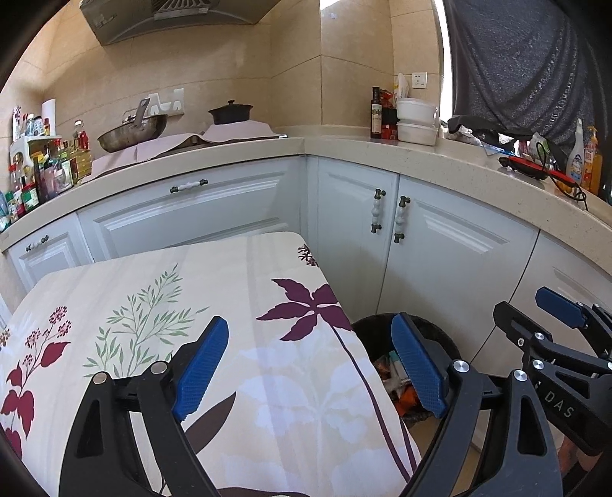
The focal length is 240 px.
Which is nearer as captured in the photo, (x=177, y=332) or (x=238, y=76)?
(x=177, y=332)

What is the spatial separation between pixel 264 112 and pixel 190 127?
0.41 metres

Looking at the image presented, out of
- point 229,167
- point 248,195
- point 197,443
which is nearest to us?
point 197,443

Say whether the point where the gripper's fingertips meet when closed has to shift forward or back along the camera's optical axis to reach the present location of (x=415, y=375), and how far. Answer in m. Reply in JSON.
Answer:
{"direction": "back", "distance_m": 0.050}

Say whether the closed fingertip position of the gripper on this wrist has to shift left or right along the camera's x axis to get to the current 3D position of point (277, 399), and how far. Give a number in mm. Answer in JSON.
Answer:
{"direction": "left", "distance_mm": 29}

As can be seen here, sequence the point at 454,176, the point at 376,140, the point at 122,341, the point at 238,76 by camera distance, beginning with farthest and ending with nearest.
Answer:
the point at 238,76, the point at 376,140, the point at 454,176, the point at 122,341

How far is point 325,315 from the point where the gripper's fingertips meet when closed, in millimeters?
151

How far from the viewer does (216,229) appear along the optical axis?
727 millimetres

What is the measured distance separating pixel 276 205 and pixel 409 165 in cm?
50.3

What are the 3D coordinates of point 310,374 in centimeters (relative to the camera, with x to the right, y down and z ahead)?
(0.1, 11.4, 20.7)

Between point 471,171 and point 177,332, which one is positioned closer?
point 177,332

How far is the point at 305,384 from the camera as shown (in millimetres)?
197

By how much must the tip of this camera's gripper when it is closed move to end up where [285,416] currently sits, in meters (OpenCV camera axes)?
(-0.021, 0.104, 0.037)

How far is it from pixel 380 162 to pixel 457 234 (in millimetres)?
241

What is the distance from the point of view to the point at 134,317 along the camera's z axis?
0.26m

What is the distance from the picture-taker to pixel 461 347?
45.3 centimetres

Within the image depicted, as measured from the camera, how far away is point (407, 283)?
22.56 inches

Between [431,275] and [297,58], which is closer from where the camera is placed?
[431,275]

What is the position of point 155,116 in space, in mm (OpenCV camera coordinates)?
(-558, -510, 599)

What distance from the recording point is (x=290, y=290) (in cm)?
32.1

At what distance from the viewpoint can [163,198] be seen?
587 mm

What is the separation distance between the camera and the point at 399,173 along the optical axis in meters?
0.49

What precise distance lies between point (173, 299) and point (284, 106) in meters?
1.08

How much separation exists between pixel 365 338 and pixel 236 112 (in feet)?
3.06

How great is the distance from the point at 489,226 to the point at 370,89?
0.87 m

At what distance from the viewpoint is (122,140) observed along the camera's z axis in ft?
1.83

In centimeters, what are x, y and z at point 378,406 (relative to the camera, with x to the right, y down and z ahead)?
(6.2, 13.3, 17.1)
